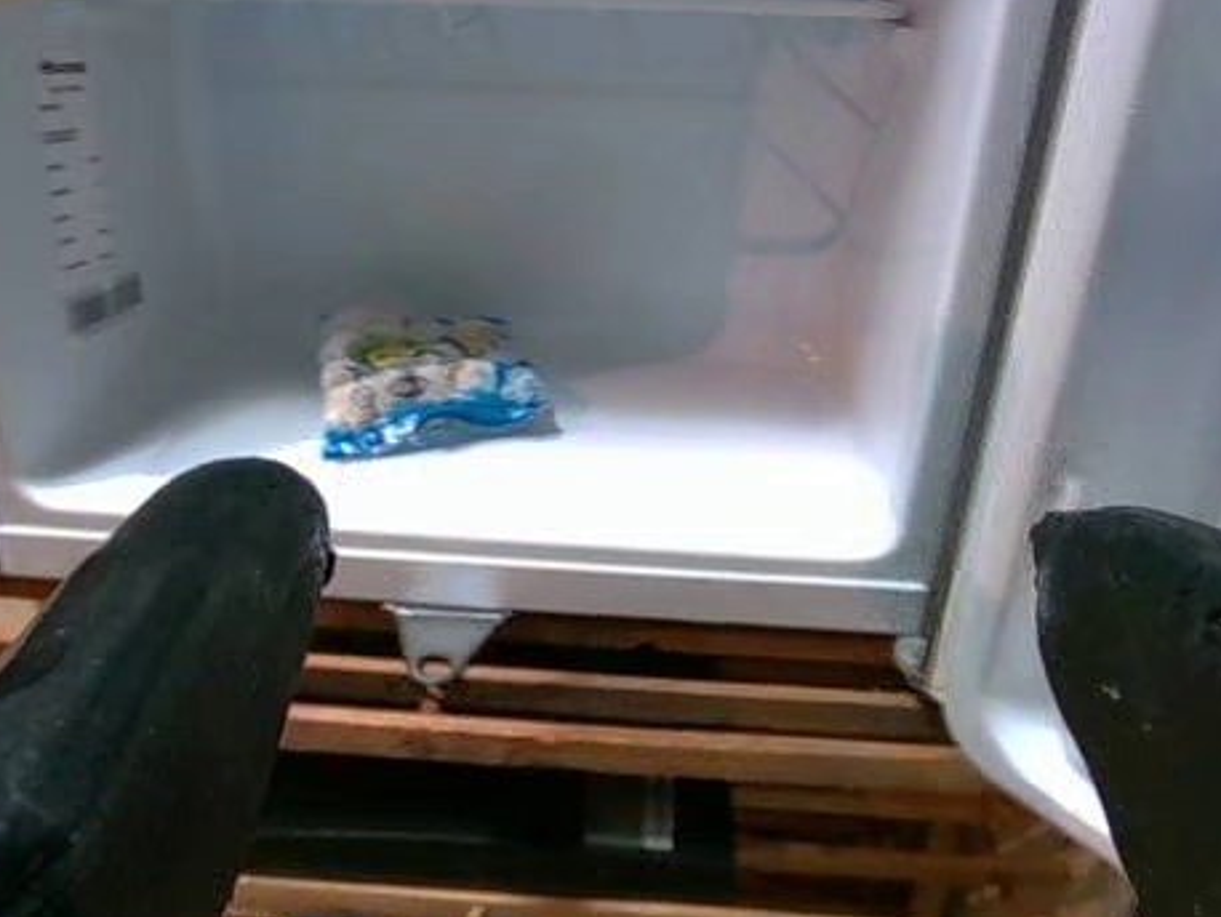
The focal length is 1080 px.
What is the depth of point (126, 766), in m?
0.06
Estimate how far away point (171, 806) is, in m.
0.07
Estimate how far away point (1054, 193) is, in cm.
24.8
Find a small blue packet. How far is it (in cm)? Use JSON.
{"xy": [430, 379], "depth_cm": 49.9}
